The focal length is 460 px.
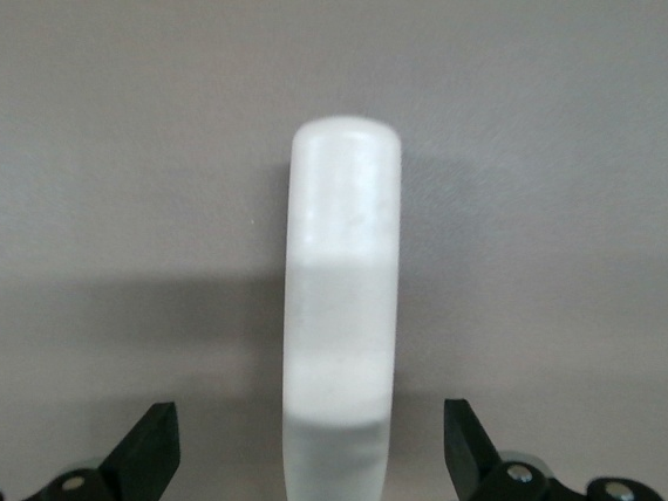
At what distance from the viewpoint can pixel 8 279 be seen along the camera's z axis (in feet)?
0.664

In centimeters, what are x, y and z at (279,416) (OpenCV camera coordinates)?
(-2.4, 7.3, 20.0)

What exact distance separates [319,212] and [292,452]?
0.081 m

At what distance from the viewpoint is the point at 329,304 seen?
0.147 m

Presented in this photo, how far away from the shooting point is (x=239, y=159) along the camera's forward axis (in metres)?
0.198

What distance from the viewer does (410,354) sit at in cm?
20.0

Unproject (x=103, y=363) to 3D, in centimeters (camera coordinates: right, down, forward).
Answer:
(-10.2, 5.0, 20.2)

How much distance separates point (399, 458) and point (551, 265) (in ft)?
0.358

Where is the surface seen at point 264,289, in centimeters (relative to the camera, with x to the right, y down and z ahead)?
(-3.0, 1.7, 19.8)

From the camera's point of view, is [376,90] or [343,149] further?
[376,90]

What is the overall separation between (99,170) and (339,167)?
11.9cm

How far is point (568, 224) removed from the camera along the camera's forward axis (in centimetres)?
19.8

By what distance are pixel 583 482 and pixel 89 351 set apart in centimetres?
22.8

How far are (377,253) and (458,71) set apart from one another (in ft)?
0.335

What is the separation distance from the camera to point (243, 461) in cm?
20.0

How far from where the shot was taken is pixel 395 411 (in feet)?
0.657

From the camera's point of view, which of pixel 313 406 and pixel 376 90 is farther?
pixel 376 90

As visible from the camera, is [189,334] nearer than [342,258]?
No

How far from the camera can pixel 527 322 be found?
0.199 m

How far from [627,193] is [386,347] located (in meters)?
0.135

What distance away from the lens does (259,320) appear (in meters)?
0.199
